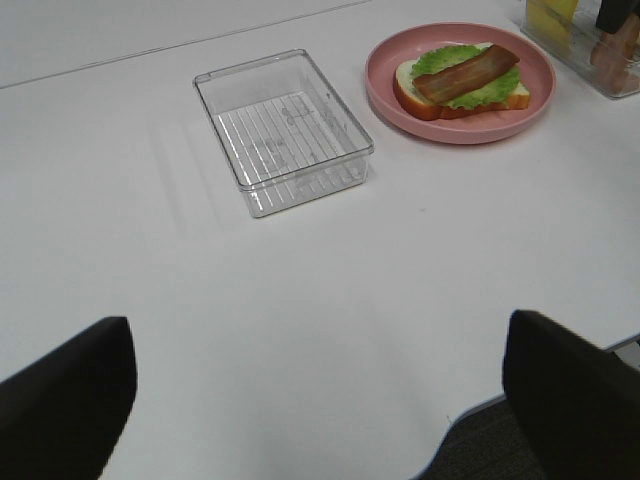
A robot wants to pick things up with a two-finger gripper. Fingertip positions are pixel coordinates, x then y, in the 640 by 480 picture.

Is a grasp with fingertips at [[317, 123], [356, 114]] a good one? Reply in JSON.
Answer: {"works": true}

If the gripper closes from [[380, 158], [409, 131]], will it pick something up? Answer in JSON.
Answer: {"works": false, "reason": "finger_hits_object"}

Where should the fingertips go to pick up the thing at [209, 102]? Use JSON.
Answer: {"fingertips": [[310, 117], [342, 94]]}

